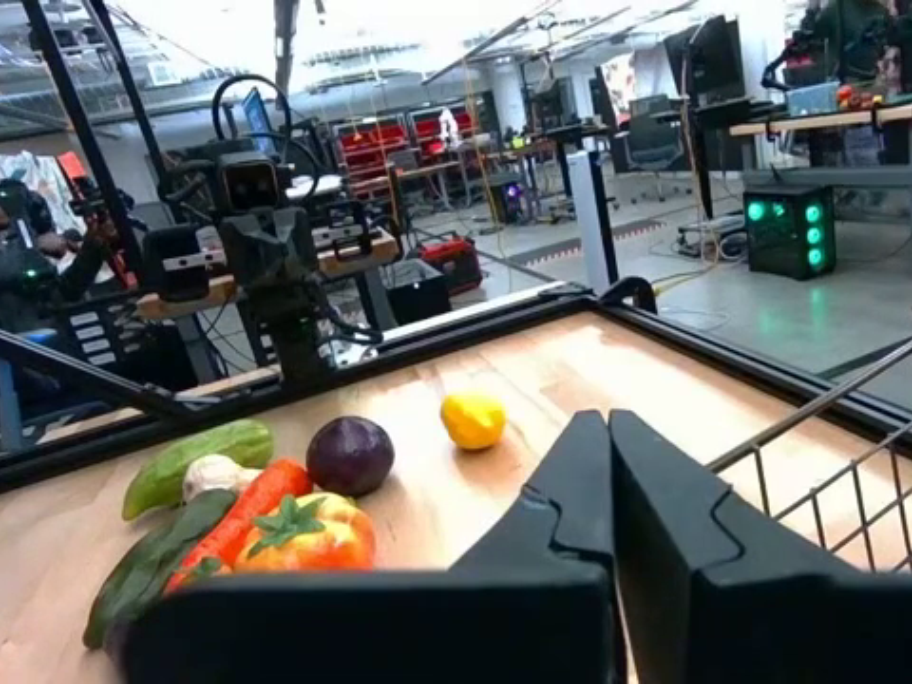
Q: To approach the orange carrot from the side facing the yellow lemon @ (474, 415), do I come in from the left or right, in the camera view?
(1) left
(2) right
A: (2) right
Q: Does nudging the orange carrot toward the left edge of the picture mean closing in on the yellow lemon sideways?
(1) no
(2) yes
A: (1) no
